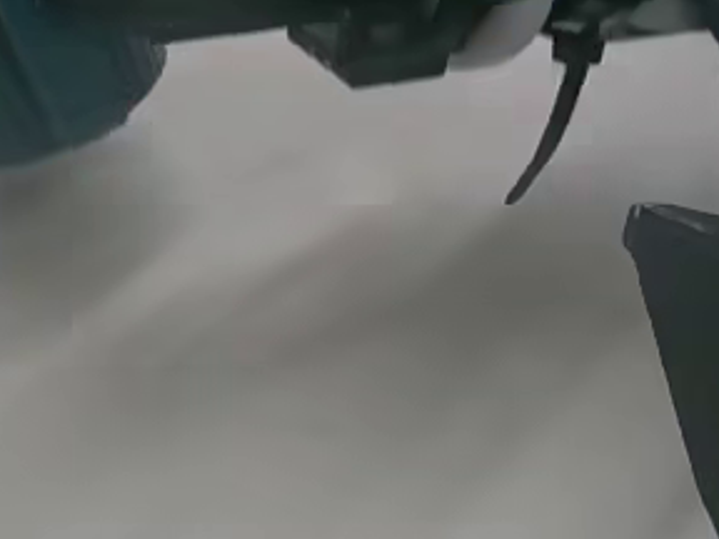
Query: Camera distance of the surface at (333, 250)?
A: 18.9 cm
B: 29.0 cm
Result: B
Query: I'm checking: the surface at (717, 348) further than 4 cm from the camera?
A: Yes
B: No
Result: A
Query: What is the Euclidean distance between the surface at (717, 348) and the surface at (503, 430)?
A: 36.3 cm
B: 17.6 cm
Result: B
Query: Does the surface at (700, 407) or the surface at (210, 315) sit farther from the camera?
A: the surface at (210, 315)
B: the surface at (700, 407)
Result: A
Query: How far do you reckon the surface at (333, 250) is from the surface at (210, 315)?
A: 4.3 cm
B: 1.9 cm
C: 0.9 cm
D: 0.4 cm
Result: A
